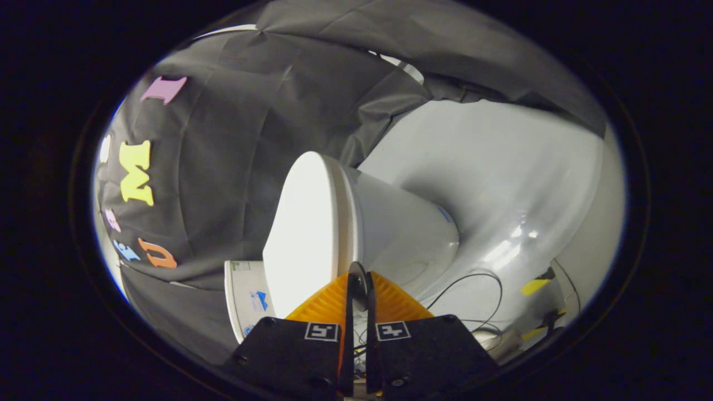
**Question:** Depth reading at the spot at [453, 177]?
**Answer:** It's about 47.2 centimeters away.

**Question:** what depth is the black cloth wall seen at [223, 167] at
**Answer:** It's about 65.1 centimeters away.

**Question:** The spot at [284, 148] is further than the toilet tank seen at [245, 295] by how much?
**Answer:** 40.4 centimeters, approximately.

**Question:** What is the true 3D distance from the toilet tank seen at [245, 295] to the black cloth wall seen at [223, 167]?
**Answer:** The distance is about 66.2 centimeters.

